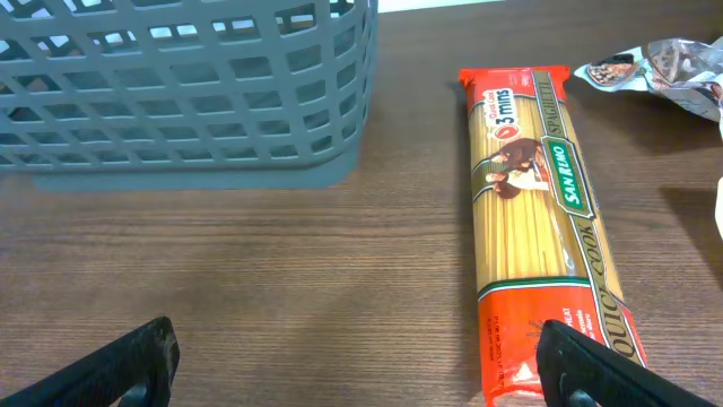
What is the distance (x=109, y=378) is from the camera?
0.070 metres

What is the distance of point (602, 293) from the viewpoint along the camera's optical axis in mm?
186

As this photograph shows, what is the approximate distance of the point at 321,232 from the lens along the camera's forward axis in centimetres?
28.2

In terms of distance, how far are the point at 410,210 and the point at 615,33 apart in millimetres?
369

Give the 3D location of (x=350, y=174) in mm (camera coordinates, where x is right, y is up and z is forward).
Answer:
(-7, 24, 321)

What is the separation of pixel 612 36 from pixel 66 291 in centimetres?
60.2

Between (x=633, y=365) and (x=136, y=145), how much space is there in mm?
316

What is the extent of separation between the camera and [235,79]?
0.714 ft

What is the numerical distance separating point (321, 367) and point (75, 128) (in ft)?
0.804

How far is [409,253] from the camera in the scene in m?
0.260

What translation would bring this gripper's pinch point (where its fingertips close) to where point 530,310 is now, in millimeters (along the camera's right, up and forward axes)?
(87, -20, 89)

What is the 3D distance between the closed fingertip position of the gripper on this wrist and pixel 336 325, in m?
0.143

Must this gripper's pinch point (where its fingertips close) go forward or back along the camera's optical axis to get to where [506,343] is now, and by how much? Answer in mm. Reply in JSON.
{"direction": "forward", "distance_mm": 85}

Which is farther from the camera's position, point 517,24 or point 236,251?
point 517,24

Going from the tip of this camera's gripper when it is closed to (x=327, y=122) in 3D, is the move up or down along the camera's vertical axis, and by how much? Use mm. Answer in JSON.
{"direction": "up", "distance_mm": 90}

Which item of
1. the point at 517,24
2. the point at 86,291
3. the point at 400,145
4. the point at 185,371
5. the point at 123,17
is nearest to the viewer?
the point at 123,17

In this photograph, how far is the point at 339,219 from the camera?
28.8 centimetres

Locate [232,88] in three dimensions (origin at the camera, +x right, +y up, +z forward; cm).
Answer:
(-7.7, 6.9, 22.3)

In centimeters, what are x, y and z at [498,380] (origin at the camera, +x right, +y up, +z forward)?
(6.7, -8.4, 17.3)

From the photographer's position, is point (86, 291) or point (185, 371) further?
point (86, 291)

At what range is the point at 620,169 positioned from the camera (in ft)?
0.948

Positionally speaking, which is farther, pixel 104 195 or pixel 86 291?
pixel 104 195

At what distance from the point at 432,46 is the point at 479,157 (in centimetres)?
24.3

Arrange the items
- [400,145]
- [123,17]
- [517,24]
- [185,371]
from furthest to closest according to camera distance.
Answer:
[517,24] → [400,145] → [185,371] → [123,17]

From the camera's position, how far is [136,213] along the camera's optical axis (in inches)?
12.60

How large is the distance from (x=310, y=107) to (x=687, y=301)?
0.256 meters

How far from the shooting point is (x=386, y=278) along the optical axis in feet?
0.815
